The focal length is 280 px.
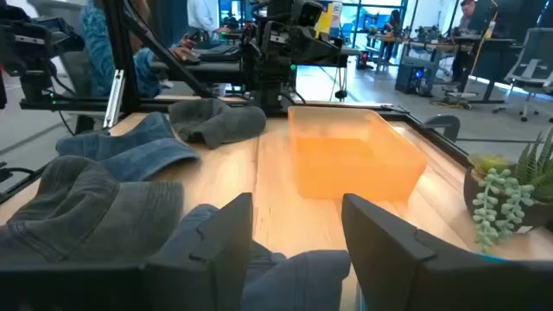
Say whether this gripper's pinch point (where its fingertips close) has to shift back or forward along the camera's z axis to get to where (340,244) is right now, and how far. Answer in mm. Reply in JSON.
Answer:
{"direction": "forward", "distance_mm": 219}

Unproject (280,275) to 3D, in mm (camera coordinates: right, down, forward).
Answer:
(4, 90, 213)

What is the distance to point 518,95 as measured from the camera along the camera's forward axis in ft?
13.02

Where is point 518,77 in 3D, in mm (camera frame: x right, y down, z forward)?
(3059, -1000, 3479)

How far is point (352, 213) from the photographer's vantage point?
0.10 meters

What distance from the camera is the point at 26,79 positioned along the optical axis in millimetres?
671

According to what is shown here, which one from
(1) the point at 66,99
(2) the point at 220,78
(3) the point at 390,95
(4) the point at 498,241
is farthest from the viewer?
(3) the point at 390,95

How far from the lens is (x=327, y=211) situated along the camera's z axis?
38.4 centimetres

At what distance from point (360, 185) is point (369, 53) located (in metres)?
5.15

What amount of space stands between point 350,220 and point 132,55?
742 mm

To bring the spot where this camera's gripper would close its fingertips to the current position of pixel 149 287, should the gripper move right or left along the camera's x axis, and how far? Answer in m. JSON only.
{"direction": "left", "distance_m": 0.026}

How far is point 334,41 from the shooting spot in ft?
1.85

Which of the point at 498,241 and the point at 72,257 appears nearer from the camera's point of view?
the point at 72,257

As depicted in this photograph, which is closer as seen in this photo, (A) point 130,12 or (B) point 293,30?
(B) point 293,30

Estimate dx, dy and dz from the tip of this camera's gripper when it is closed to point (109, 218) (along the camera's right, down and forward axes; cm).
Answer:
(-18.6, 4.7, 18.5)

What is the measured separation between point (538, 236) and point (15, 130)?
3.34 meters

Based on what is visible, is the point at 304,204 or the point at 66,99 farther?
the point at 66,99

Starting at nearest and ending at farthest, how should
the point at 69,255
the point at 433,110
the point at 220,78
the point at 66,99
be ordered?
the point at 69,255 → the point at 66,99 → the point at 220,78 → the point at 433,110

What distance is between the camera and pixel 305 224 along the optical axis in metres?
0.36

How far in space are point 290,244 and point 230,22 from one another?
3.82 meters

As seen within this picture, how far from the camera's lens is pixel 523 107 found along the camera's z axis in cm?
385.6

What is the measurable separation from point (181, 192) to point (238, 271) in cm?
26.2

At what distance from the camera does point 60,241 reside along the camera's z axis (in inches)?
10.88

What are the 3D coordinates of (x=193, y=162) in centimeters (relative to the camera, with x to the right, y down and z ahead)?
(-14.5, 1.0, 49.4)

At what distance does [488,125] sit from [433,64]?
129.2 cm

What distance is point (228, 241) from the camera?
0.07m

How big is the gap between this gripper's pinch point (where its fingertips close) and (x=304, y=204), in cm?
29.3
